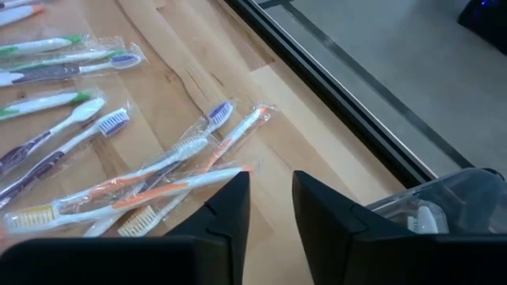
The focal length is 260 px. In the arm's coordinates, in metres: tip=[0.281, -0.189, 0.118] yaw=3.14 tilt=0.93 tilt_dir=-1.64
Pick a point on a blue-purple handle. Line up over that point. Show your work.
Blue-purple handle: pixel (17, 155)
Going straight down, the gripper lands at: (251, 245)
Gap right in the image ≈ -0.203 m
Gap up in the image ≈ 0.064 m
Image right, in the arm's axes = (cos(yaw), sin(yaw)) = (cos(3.14), sin(3.14)) = (-1.000, 0.002)
Image up, in the arm's axes = (-sin(yaw), cos(yaw)) = (-0.002, -1.000)
Move = gap right × image right + gap up × image up = -0.203 × (-1.000, 0.002) + 0.064 × (-0.002, -1.000) = (0.203, -0.064) m
New position = tip + move = (0.281, -0.189) + (0.203, -0.064) = (0.484, -0.253) m
Length of the move = √(0.203² + (-0.064)²) = 0.213 m
Already lined up (within 0.02 m)? 0.213 ≥ 0.02, so no
